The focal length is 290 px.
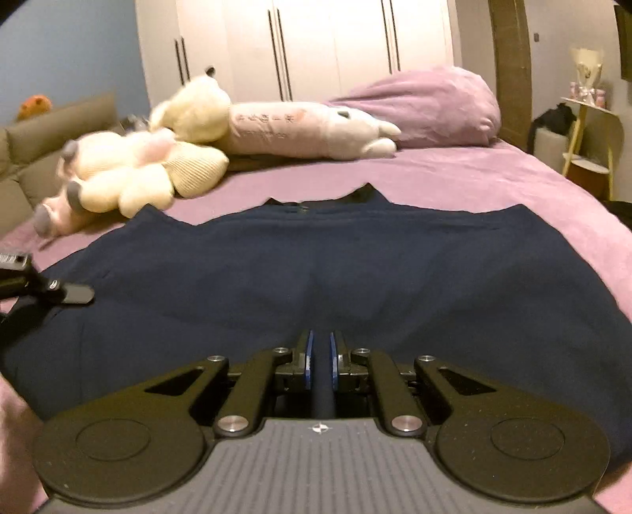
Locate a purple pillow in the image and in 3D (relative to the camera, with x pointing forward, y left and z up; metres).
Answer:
(430, 106), at (0.681, -0.298, 0.438)

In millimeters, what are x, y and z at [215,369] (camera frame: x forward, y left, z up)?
(80, 32, -30)

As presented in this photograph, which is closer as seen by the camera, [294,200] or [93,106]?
[294,200]

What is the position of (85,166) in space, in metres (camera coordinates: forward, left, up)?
(0.602, 0.671, 0.286)

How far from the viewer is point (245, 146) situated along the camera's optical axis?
69.7 centimetres

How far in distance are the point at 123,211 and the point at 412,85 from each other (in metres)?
0.833

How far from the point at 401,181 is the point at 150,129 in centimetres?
76.5

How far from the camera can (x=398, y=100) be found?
2.336 feet

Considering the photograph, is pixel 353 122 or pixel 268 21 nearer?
pixel 353 122

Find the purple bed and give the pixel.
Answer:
[493, 186]

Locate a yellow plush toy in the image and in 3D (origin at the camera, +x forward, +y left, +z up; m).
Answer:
(146, 170), at (0.631, 0.449, 0.249)

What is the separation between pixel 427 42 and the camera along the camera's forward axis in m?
1.507

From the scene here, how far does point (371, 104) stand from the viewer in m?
0.736

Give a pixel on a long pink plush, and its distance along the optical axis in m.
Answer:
[308,130], 0.651 m

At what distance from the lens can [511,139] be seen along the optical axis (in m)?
2.656

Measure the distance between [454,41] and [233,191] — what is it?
2002 mm

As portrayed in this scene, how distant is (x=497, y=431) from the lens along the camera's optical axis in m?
0.047

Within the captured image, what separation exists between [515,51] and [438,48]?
1.611 metres

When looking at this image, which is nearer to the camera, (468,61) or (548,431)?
(548,431)

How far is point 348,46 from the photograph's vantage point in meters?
1.615

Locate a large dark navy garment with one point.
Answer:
[356,269]

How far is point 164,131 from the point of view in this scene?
69.2 cm

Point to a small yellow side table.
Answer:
(577, 136)
